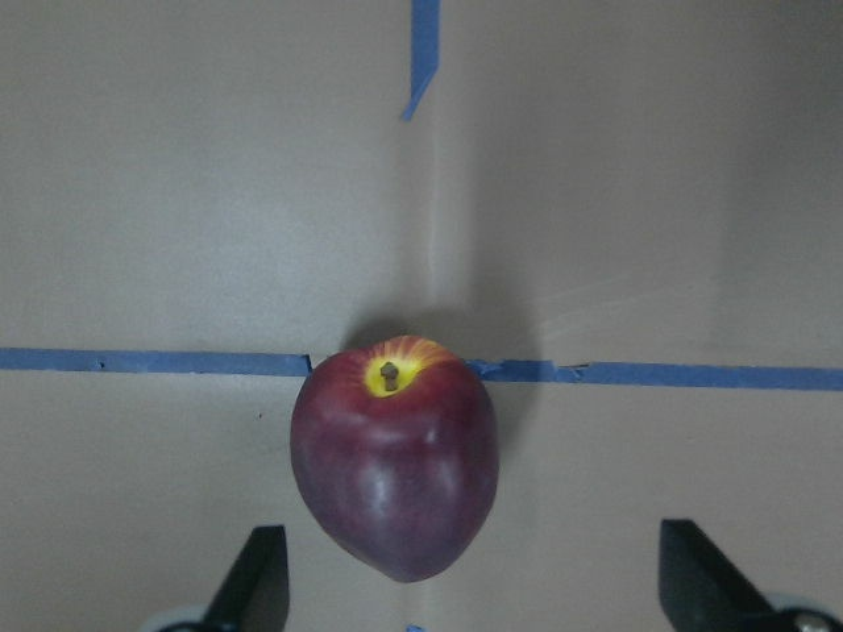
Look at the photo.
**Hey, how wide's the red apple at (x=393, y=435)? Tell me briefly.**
roughly 2.8 in

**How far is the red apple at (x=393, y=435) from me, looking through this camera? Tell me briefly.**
Estimated at 7.8 in.

